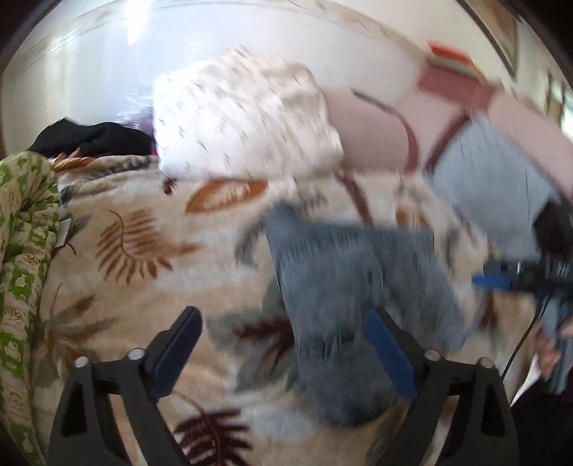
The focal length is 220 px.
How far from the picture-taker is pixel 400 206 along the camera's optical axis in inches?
17.81

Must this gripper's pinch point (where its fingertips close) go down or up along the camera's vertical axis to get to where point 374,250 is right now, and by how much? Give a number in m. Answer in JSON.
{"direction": "up", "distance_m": 0.030}

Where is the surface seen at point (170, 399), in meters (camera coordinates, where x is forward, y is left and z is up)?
(0.133, 0.095, -0.129)

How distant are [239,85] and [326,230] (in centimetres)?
36.6

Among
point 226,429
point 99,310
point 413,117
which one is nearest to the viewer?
point 226,429

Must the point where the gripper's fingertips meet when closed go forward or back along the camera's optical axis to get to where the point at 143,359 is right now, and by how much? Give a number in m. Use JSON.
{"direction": "back", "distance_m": 0.069}

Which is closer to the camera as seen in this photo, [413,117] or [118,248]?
[118,248]

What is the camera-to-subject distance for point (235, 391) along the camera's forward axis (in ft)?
0.50

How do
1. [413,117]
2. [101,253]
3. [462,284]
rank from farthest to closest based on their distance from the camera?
[413,117]
[462,284]
[101,253]

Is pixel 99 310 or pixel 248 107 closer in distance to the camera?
pixel 99 310

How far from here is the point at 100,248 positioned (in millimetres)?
230

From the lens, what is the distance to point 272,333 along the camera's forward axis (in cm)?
20.4

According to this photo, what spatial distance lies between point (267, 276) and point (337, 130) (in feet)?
1.51

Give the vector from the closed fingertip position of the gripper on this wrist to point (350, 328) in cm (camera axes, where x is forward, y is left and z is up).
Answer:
(2.9, -5.4, -3.1)

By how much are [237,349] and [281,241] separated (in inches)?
4.47

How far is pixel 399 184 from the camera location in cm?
56.2

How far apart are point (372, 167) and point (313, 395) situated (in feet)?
2.08

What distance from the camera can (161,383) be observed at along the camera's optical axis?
0.06 metres

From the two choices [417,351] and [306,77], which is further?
[306,77]

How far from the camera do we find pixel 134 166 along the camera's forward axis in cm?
35.6

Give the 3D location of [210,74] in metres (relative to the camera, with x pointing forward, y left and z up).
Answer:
(0.342, 0.155, 0.365)

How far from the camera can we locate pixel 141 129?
0.38 metres

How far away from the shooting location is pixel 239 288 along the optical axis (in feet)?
0.78

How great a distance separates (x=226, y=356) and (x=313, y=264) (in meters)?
0.12

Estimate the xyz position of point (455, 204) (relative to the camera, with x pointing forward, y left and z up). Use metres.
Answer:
(0.551, -0.573, 0.135)

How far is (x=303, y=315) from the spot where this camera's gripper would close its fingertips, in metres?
0.05

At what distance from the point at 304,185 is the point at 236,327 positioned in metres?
0.32
